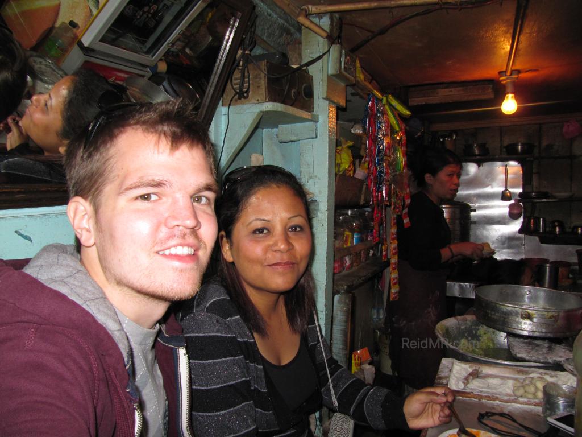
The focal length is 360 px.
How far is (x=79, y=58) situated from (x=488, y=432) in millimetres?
2043

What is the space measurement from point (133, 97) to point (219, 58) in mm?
565

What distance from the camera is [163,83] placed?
1712 millimetres

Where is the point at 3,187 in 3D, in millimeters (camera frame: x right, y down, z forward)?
(-881, -95, 1108)

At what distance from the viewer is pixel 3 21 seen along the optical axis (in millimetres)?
1062

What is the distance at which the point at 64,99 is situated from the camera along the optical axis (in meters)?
1.27

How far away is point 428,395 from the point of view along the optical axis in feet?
5.23

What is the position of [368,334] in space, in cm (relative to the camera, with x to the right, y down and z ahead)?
(85, 127, 398)

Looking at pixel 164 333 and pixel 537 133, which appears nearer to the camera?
pixel 164 333

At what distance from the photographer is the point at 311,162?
8.81 ft

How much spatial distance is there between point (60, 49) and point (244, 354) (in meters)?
1.34

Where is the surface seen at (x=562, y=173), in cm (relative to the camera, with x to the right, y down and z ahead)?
(498, -83, 664)

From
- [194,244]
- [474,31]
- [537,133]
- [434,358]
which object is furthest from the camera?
[537,133]

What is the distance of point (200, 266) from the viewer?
1.05 metres

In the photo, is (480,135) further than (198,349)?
Yes

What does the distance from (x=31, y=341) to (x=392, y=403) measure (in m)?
1.57

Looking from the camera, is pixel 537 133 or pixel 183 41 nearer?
pixel 183 41

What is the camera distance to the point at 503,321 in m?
1.84

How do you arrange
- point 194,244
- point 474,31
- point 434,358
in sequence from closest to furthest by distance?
1. point 194,244
2. point 474,31
3. point 434,358

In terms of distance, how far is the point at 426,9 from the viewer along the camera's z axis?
2.60 meters

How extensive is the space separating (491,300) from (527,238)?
19.3ft

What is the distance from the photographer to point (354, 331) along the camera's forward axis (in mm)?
3451

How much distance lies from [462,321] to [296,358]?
1152 millimetres
